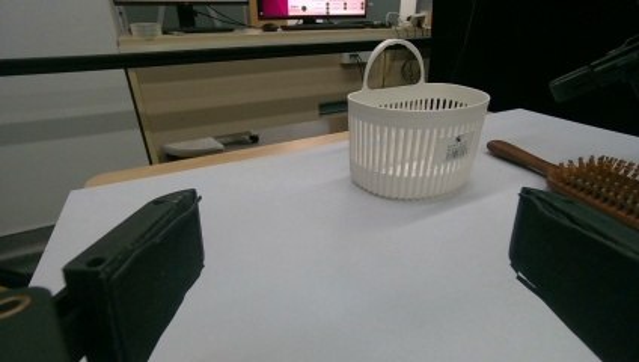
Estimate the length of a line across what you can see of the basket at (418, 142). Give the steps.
True size ≈ 14.3 cm
Edges: (348, 106), (478, 140)
Apparent size = sqrt((478 - 348)^2 + (140 - 106)^2) = 134 px
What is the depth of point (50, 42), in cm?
109.5
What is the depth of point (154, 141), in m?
1.381
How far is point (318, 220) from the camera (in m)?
0.325
